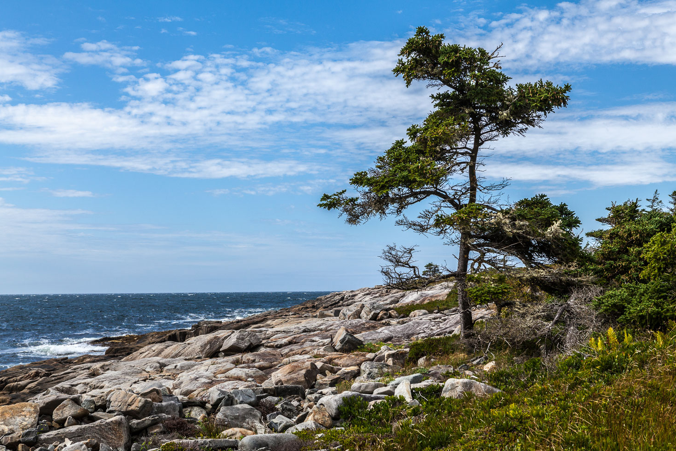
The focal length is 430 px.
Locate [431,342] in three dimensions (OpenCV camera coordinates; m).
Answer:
(3.51, 4.37, 16.11)

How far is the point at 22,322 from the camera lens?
59.2 meters

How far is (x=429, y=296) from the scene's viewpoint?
101 feet

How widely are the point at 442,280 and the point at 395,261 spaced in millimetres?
1787

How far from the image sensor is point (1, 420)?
9413 millimetres

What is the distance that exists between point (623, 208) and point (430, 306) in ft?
44.3

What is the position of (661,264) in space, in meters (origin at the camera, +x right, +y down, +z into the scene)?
(8.68, 1.05, 11.50)

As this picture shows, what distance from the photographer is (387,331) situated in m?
20.7

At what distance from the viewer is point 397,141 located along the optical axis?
16829 millimetres

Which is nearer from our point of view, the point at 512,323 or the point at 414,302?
the point at 512,323

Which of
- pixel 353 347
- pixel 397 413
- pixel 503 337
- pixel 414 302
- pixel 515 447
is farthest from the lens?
pixel 414 302

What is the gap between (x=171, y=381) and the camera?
15.2m

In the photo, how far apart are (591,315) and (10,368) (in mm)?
33973

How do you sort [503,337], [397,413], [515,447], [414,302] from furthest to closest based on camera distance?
[414,302]
[503,337]
[397,413]
[515,447]

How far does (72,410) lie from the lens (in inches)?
394

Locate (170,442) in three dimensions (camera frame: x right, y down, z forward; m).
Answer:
(-2.99, 3.87, 7.67)

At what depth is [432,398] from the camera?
8.55 metres

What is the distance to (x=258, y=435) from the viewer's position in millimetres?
7625

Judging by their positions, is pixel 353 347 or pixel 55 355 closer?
pixel 353 347

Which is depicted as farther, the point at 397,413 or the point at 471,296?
the point at 471,296

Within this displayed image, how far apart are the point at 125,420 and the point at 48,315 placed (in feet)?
246

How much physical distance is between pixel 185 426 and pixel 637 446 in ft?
27.1

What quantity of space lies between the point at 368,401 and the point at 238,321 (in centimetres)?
3229
